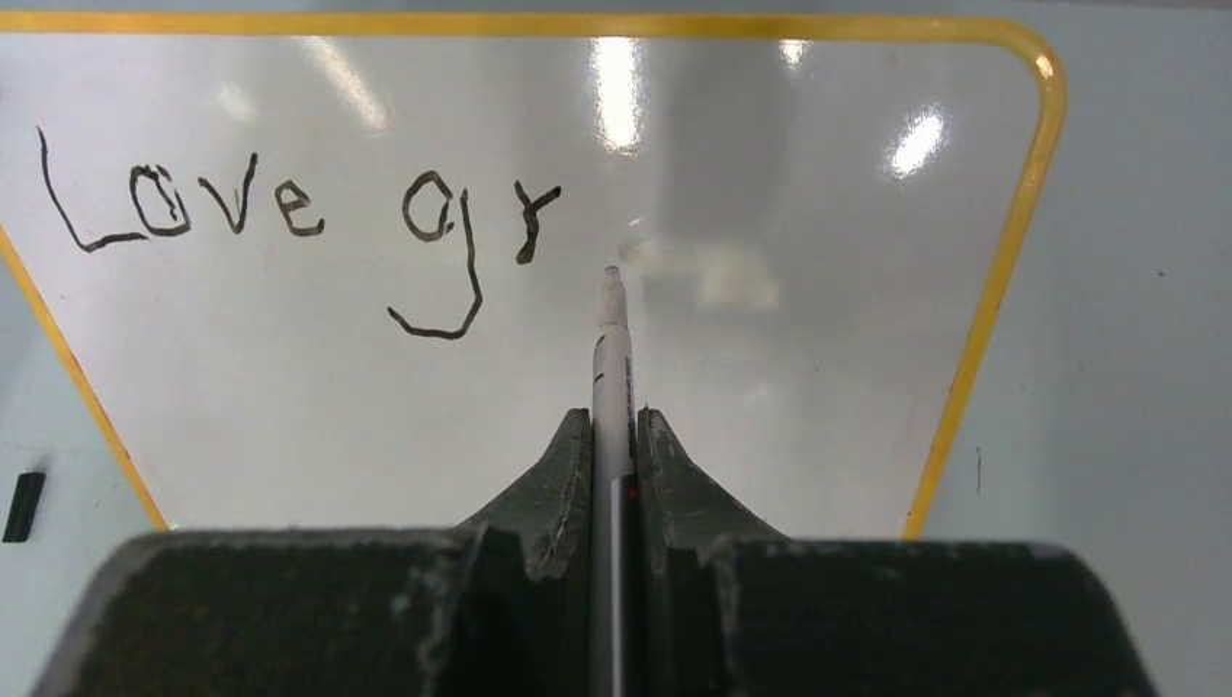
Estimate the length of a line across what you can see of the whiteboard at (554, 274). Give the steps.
True size ≈ 35.1 cm
Endpoints: (13, 271), (1007, 277)
Size in pixels = √((1007 − 13)² + (277 − 271)²) = 994 px
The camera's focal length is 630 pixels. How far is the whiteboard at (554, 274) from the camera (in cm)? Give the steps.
Depth = focal length × true size / size in pixels = 630 × 35.1 / 994 = 22.2 cm
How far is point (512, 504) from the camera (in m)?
0.09
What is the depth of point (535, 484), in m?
0.10
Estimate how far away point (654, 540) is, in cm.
8.2
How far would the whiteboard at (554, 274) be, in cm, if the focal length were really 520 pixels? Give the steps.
Depth = focal length × true size / size in pixels = 520 × 35.1 / 994 = 18.4 cm
